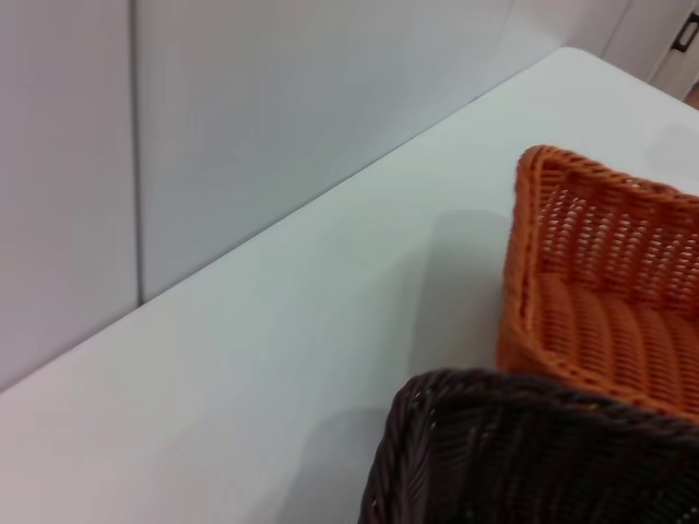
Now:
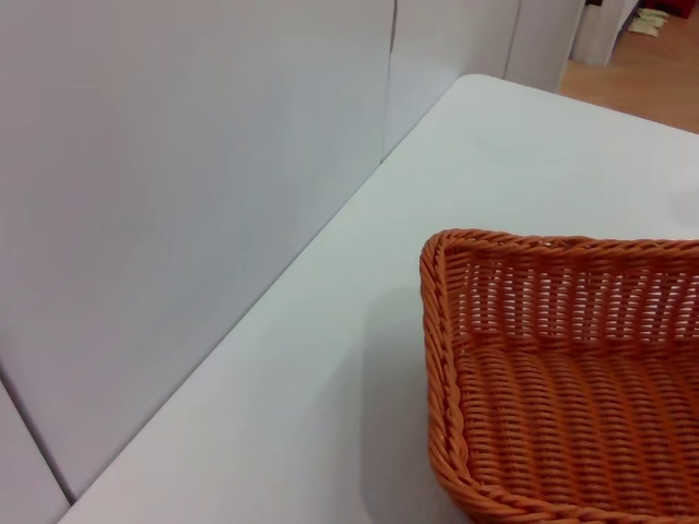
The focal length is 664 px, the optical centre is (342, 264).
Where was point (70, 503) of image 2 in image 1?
[140, 303]
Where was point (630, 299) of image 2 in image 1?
[697, 260]
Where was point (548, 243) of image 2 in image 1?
[637, 185]
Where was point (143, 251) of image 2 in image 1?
[274, 76]
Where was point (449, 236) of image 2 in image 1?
[548, 151]
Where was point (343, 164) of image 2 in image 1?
[445, 83]
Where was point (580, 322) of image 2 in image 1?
[645, 272]
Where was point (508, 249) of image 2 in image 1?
[600, 179]
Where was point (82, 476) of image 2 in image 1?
[159, 277]
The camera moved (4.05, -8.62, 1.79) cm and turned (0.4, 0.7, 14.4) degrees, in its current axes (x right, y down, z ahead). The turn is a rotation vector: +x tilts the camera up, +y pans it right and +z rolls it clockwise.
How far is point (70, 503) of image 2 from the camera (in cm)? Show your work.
In image 1: (140, 303)
Lens distortion: small
Without the rotation = (140, 303) rotated by (-0.4, -0.7, -14.4) degrees = (148, 358)
Parallax in y = 358 − 503 = -145 px
Pixels from centre = 358 − 264 = 94 px
Depth = (focal length × move down − pixels from centre × move ahead) ÷ parallax = (664 × (-8.62) − 94 × 1.79) ÷ (-145) = (-5723.68 − 168.26) ÷ (-145) = -5891.94 ÷ (-145) = 40.6 cm
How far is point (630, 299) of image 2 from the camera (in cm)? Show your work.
In image 1: (697, 260)
Lens distortion: small
Without the rotation = (697, 260) rotated by (-0.4, -0.7, -14.4) degrees = (675, 178)
Parallax in y = 178 − 299 = -121 px
Pixels from centre = 178 − 264 = -86 px
Depth = (focal length × move down − pixels from centre × move ahead) ÷ parallax = (664 × (-8.62) − (-86) × 1.79) ÷ (-121) = (-5723.68 − (-153.94)) ÷ (-121) = -5569.74 ÷ (-121) = 46.0 cm
